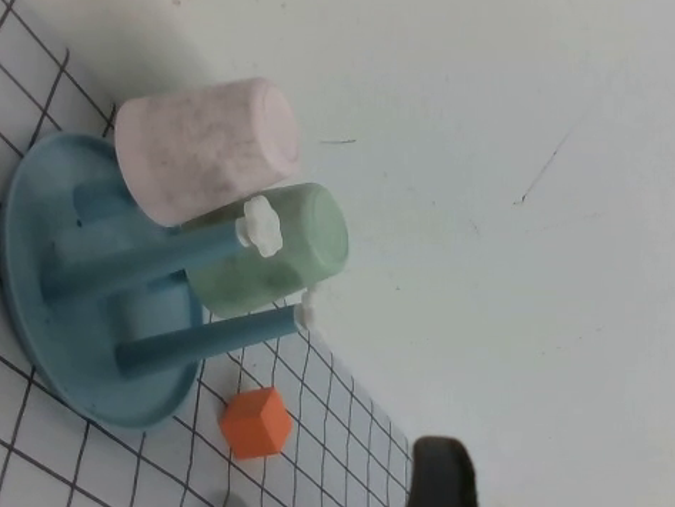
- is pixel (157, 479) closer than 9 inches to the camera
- no
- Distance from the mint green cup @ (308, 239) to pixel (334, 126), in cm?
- My estimate is 15.3 centimetres.
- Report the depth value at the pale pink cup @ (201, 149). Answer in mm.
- Roughly 485 millimetres from the viewpoint.
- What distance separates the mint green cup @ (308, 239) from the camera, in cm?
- About 51.6 centimetres from the camera.
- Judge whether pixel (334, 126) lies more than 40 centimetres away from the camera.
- yes
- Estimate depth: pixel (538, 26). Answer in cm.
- Its depth is about 56.4 centimetres.
